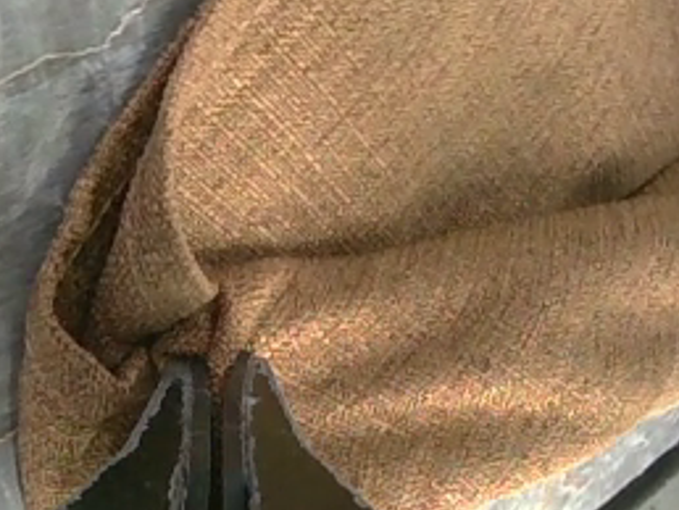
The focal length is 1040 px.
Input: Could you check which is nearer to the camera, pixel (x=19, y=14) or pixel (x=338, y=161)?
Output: pixel (x=19, y=14)
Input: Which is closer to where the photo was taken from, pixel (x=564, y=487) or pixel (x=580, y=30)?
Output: pixel (x=580, y=30)
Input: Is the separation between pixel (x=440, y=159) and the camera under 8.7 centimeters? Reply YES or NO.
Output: NO
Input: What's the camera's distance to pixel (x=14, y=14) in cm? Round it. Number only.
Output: 11
